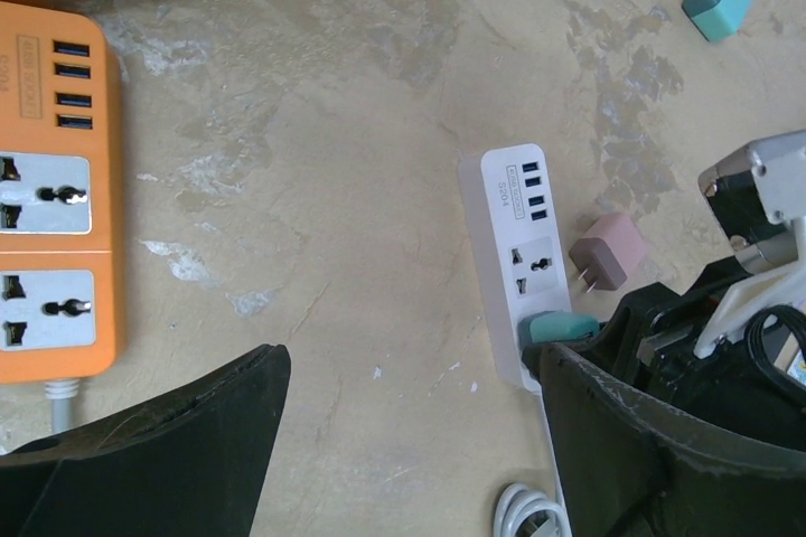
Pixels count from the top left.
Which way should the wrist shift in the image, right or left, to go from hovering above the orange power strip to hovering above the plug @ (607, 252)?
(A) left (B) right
(B) right
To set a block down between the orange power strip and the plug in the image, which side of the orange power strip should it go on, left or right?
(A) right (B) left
(A) right
